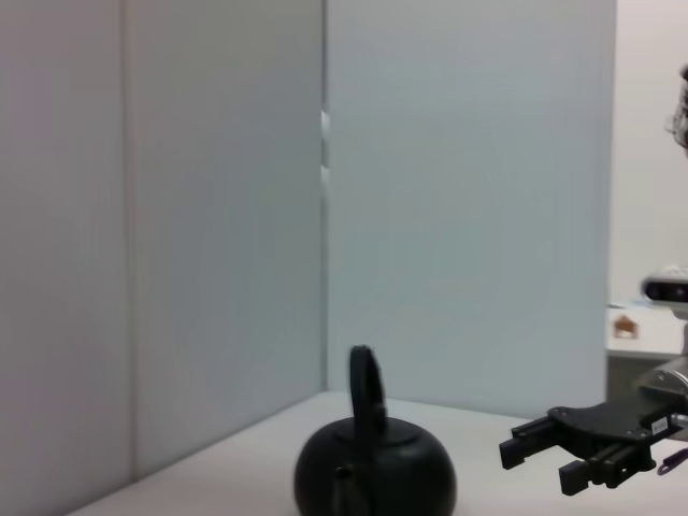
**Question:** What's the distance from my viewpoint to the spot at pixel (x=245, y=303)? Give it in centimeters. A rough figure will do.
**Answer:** That's 82 centimeters.

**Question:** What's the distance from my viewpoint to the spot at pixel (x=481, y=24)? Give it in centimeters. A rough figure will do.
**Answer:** The camera is 88 centimeters from the spot at pixel (x=481, y=24).

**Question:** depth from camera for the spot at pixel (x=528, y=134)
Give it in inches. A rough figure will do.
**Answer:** About 34 inches from the camera.

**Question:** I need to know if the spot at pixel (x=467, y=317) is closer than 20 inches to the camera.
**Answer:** no

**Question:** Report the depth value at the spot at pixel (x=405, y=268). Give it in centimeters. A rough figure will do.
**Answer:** The spot at pixel (x=405, y=268) sits about 95 centimeters away.

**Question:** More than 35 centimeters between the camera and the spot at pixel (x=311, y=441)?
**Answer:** yes

